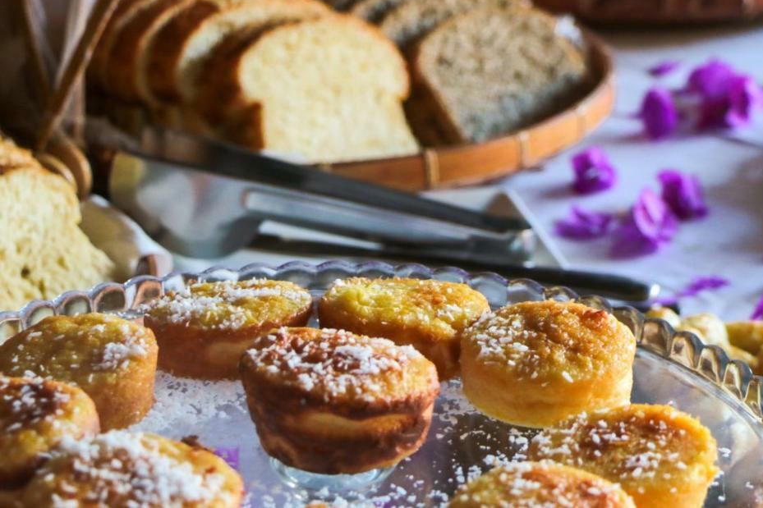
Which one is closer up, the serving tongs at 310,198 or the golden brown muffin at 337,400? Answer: The closer one is the golden brown muffin.
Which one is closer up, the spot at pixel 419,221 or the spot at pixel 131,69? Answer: The closer one is the spot at pixel 419,221.
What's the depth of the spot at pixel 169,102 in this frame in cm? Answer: It's roughly 106 centimetres from the lens.
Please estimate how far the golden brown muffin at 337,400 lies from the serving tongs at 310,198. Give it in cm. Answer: Around 27 centimetres, point to point.
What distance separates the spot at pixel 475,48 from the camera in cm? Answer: 115 centimetres, roughly.
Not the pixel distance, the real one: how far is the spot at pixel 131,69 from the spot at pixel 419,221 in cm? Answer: Close to 24 centimetres.
